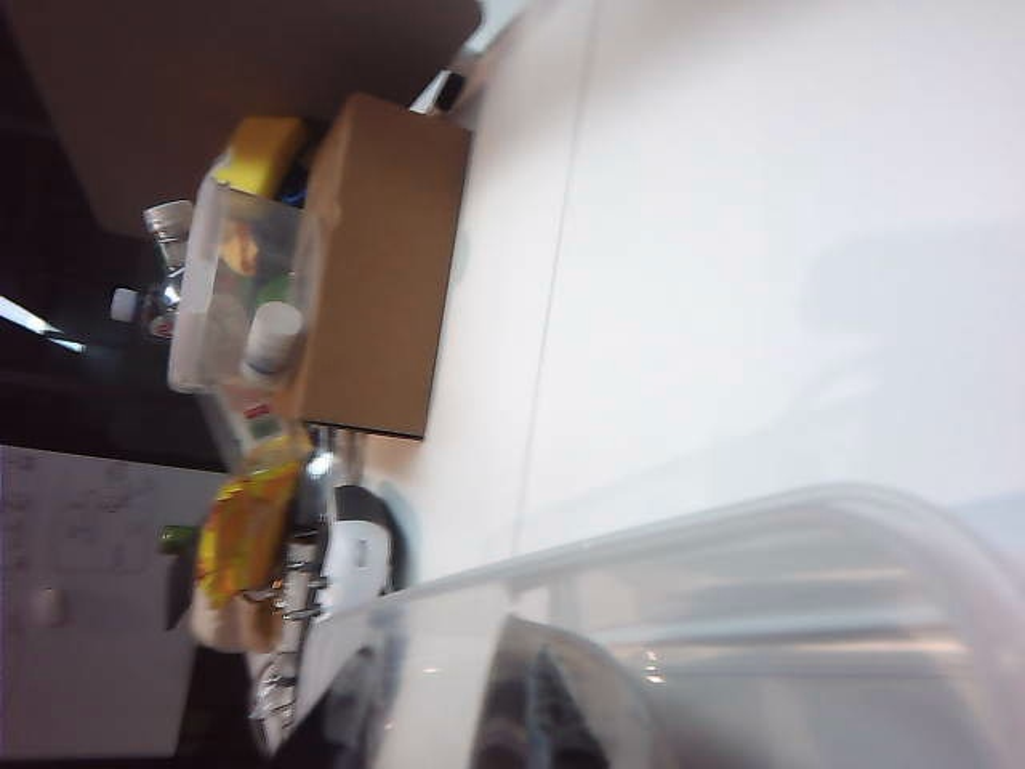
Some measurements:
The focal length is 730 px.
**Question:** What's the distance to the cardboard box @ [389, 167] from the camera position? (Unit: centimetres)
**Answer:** about 53.2 cm

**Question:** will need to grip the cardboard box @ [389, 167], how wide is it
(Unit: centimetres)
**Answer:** about 9.0 cm

